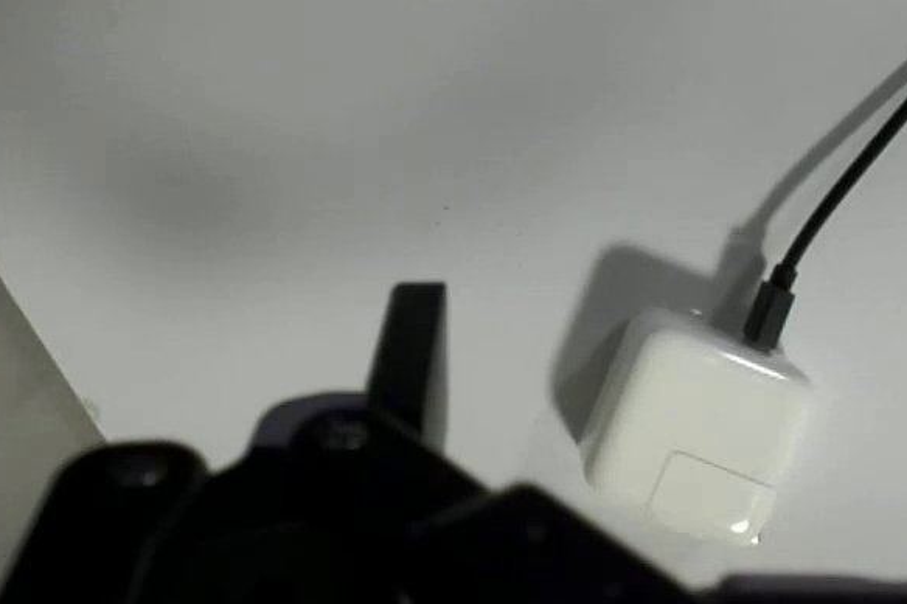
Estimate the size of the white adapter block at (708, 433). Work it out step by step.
Actual size ~ 4.6 cm
Edges: (602, 391), (788, 465)
Size in the image = sqrt((788 - 602)**2 + (465 - 391)**2) = 200 px
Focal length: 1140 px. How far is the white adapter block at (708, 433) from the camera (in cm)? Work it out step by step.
Distance = focal length * actual size / size in the image = 1140 * 4.6 / 200 = 26.2 cm
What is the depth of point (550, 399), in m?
0.29
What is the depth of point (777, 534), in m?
0.30
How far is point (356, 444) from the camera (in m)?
0.11
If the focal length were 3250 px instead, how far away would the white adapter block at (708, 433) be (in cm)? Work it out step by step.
Distance = focal length * actual size / size in the image = 3250 * 4.6 / 200 = 74.7 cm
